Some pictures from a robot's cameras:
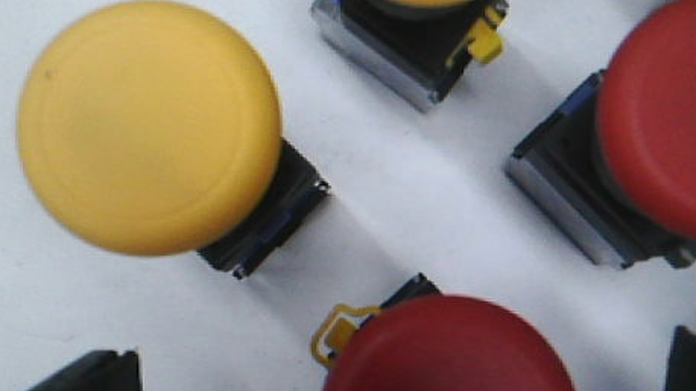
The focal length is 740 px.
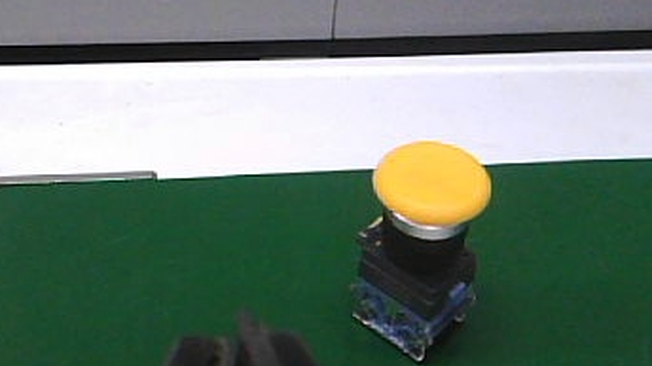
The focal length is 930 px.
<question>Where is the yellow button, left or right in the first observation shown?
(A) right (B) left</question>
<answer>B</answer>
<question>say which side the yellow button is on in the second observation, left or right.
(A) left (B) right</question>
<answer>B</answer>
